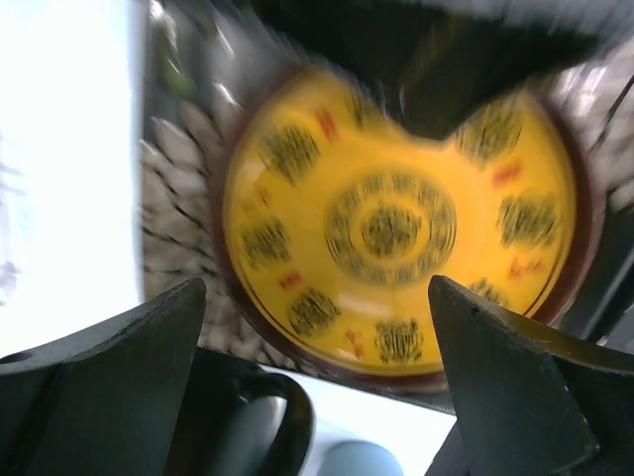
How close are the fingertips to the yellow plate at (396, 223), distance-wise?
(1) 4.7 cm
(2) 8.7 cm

(1) 4.7 cm

